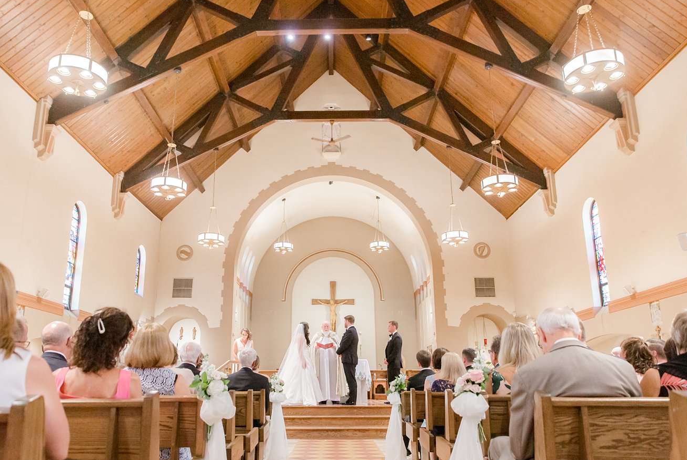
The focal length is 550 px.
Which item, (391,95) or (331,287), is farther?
(331,287)

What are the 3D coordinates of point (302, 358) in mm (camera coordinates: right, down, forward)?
(-810, 2546, 11000)

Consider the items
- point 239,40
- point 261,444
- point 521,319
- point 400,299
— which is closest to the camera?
point 261,444

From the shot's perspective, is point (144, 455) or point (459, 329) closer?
point (144, 455)

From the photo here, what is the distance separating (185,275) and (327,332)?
15.0ft

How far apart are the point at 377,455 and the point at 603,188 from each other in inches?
220

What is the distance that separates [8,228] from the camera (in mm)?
7628

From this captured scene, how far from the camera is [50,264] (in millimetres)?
8874

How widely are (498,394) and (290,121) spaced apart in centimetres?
996

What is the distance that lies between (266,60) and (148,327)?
9.64 meters

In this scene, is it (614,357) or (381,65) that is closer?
(614,357)

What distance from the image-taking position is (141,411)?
211 centimetres

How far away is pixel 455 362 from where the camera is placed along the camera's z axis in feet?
17.1

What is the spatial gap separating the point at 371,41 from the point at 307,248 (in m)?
8.11

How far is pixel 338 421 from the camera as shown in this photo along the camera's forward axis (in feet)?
33.0

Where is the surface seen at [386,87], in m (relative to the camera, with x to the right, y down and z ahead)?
(1.06, -3.52, 13.74)

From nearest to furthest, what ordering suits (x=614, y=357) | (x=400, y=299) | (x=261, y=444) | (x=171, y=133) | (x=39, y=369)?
(x=39, y=369) < (x=614, y=357) < (x=261, y=444) < (x=171, y=133) < (x=400, y=299)

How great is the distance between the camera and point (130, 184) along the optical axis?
37.1 feet

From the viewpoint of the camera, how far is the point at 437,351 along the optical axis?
20.7ft

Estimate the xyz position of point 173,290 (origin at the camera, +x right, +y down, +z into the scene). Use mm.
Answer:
(-4271, 1512, 13796)

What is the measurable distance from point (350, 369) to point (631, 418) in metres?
8.61

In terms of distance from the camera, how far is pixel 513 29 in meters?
8.67

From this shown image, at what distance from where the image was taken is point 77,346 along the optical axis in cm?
254
